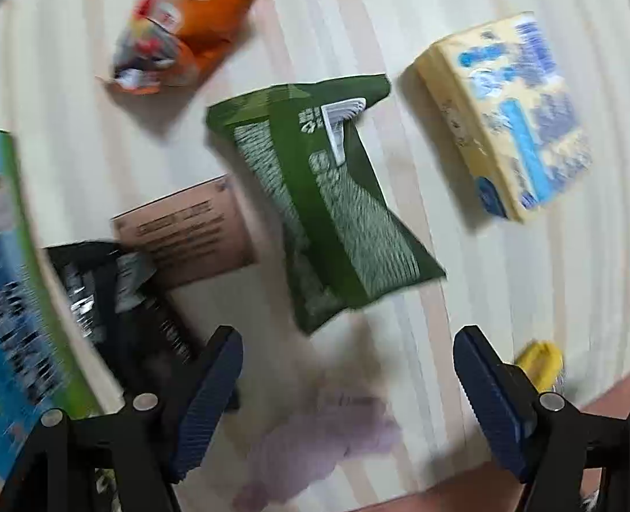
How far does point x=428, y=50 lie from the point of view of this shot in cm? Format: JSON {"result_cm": 13.1}
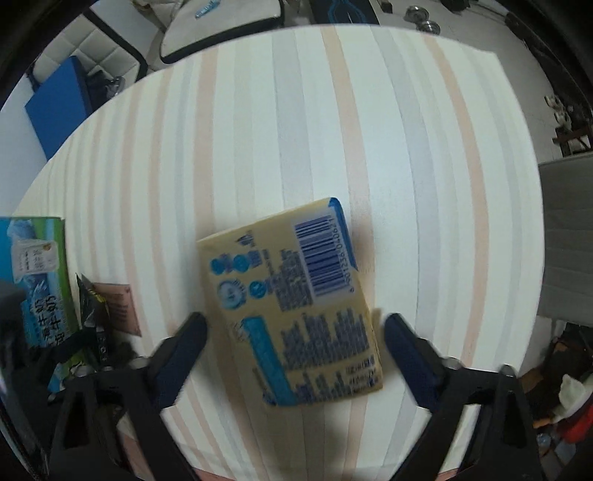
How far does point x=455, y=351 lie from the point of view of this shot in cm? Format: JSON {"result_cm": 12.6}
